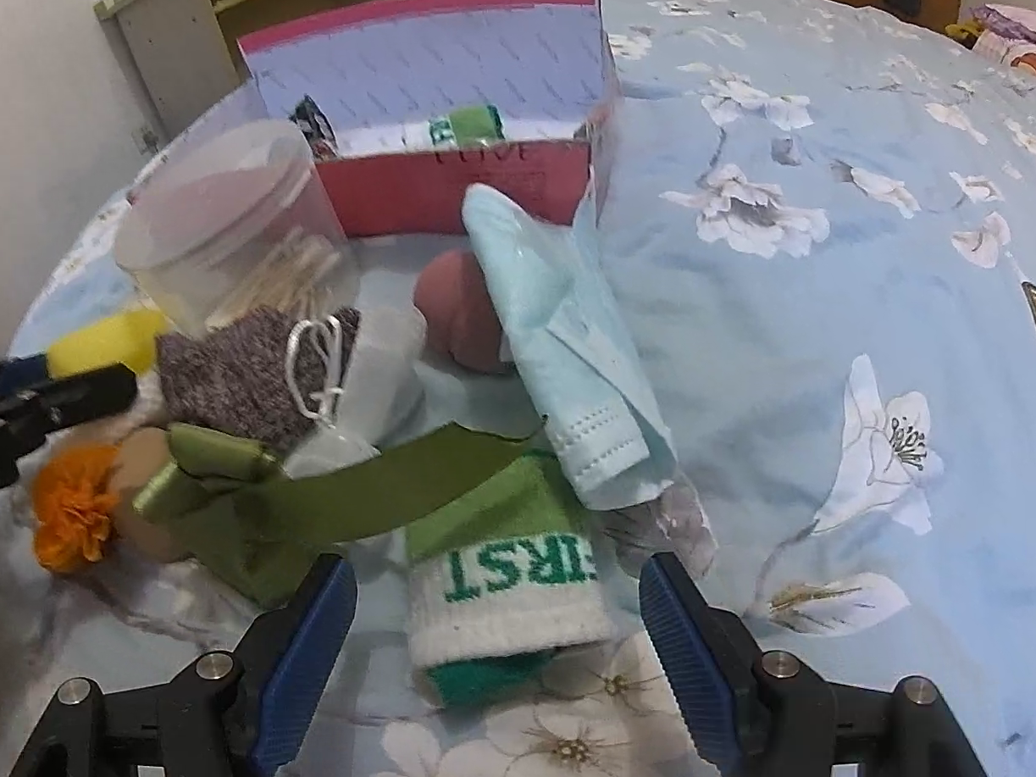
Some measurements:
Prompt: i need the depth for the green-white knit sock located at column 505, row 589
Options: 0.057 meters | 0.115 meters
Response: 0.115 meters

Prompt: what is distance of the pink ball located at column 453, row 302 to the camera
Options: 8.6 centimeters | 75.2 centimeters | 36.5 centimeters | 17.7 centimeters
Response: 17.7 centimeters

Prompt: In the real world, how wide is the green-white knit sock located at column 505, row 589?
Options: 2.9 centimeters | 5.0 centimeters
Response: 5.0 centimeters

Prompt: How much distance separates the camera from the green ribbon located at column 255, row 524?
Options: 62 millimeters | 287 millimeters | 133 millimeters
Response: 133 millimeters

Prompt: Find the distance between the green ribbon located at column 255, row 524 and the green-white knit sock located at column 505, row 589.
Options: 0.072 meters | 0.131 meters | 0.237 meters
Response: 0.072 meters

